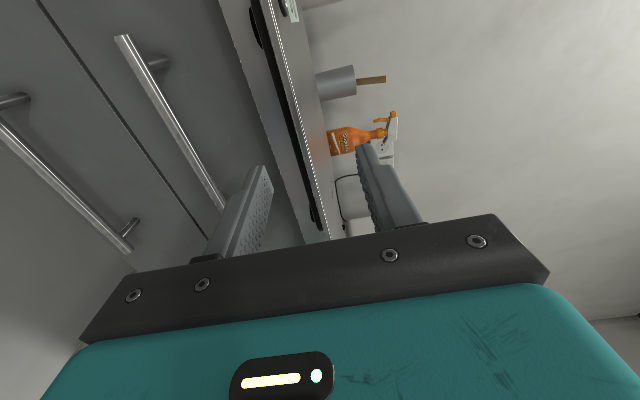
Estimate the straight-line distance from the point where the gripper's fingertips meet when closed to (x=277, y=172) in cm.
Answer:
14.0

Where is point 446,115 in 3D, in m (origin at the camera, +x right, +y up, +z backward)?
(0.442, 0.295, -0.830)

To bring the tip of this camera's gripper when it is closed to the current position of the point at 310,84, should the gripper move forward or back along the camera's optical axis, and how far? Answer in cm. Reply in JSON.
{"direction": "forward", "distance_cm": 7.6}

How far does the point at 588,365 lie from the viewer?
3.5 centimetres

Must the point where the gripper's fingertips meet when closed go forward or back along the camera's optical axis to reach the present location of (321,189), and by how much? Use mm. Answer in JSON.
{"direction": "forward", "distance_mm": 43}

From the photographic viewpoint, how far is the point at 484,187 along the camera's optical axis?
3.351 ft

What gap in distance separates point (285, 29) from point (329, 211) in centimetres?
14.5

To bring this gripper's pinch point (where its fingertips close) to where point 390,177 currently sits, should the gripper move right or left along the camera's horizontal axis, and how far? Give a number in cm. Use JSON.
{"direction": "right", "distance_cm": 3.7}

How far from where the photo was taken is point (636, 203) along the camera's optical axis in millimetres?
1100

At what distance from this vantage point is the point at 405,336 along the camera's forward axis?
4.4 cm

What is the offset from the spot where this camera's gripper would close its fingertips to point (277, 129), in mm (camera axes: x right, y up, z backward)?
(-33, 43, -59)

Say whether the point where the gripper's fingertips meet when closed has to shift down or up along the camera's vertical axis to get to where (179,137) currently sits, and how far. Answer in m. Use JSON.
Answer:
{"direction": "up", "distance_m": 0.035}

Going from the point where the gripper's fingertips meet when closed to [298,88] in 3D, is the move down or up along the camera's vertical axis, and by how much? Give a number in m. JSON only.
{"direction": "up", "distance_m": 0.054}

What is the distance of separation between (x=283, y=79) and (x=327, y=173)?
136 millimetres

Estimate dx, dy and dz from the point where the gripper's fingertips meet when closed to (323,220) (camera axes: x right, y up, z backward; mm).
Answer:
(8, -37, -50)

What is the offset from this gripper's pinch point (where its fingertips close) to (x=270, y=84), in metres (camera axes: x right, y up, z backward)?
(-0.034, 0.072, -0.037)

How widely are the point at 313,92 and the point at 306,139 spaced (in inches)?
4.31

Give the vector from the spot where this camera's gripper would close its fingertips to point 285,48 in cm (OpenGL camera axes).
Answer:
(-1.4, 6.5, 1.8)

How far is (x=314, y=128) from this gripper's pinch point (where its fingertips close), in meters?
0.071

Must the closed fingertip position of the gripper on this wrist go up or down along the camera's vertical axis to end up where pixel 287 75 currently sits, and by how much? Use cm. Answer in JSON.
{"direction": "up", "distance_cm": 5.1}
